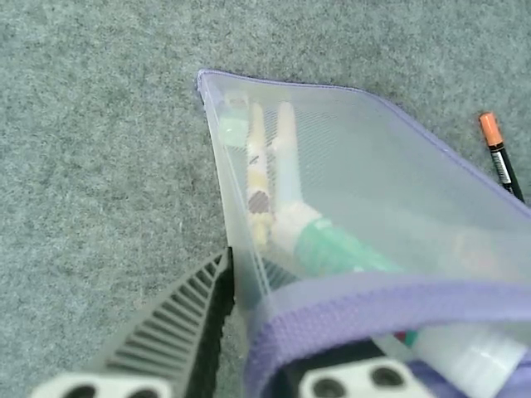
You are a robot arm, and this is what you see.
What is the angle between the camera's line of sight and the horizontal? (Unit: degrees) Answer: 76°
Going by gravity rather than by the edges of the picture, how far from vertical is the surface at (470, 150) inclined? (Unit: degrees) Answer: 90°
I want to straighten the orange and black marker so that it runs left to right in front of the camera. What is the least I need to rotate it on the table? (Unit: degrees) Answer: 65°
